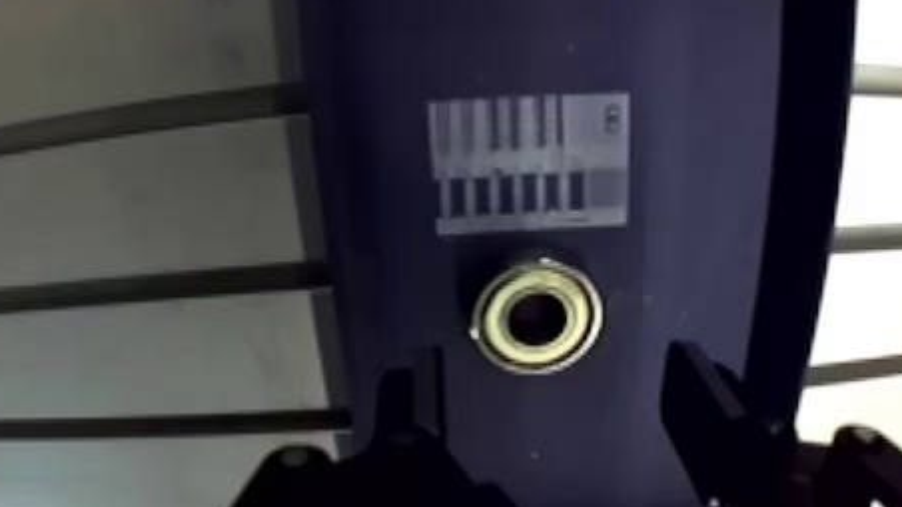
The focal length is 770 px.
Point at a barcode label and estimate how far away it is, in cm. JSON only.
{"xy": [533, 162], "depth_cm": 18.9}
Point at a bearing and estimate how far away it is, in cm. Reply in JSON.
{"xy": [535, 316], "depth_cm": 20.3}
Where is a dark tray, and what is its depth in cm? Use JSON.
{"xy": [378, 152], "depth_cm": 18.7}
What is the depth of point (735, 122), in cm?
18.4
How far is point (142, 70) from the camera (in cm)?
18.1
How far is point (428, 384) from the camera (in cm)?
15.9
